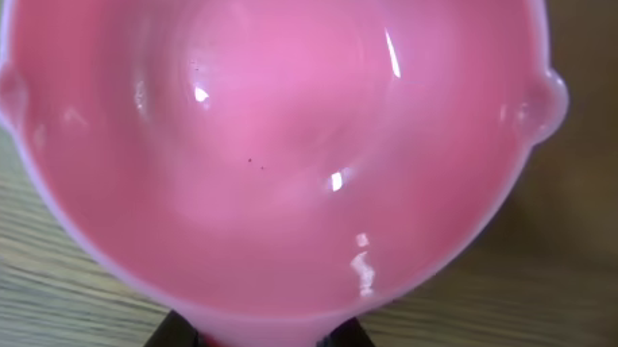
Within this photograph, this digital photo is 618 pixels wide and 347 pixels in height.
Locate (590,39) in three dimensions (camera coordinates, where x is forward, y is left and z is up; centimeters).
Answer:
(17.0, -10.4, 5.0)

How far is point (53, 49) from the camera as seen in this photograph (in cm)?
7.7

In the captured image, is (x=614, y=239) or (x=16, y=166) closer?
(x=16, y=166)

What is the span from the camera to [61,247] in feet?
0.484

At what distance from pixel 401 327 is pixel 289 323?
3.79 inches

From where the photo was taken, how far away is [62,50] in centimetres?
7.8

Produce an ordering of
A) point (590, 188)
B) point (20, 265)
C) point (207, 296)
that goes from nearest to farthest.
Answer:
point (207, 296) → point (20, 265) → point (590, 188)

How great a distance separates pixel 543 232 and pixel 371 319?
6.9cm

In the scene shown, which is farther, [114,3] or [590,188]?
[590,188]

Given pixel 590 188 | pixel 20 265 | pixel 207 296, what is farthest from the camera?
pixel 590 188

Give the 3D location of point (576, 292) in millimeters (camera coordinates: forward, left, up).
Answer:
(168, -95, -42)

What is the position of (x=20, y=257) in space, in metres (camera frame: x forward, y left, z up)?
(0.146, 0.102, -0.030)

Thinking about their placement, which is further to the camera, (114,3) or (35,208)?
(35,208)

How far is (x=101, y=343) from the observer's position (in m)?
0.149

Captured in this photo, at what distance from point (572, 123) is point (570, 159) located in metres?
0.013

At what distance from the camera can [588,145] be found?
0.556ft

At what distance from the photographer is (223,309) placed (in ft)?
0.248

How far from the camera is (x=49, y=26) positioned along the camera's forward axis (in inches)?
2.99

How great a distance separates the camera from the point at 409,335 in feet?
0.528

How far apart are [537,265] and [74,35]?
0.165m

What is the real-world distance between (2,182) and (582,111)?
21.2 cm

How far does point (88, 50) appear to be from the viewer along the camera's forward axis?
0.081 meters
